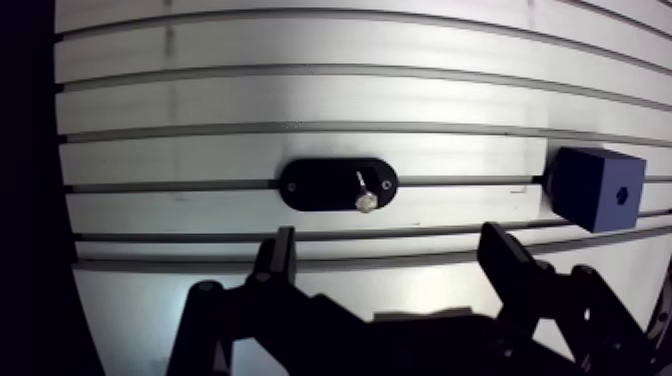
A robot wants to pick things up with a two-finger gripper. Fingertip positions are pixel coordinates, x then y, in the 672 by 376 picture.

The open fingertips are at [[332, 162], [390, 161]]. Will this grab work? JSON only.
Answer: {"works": false, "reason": "misses"}

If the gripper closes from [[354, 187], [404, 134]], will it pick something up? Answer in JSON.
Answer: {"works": false, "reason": "finger_hits_object"}

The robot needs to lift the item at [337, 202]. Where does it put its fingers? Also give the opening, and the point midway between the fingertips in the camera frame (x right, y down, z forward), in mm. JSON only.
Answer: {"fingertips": [[348, 153], [350, 227]], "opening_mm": 64, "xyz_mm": [23, -1, 321]}

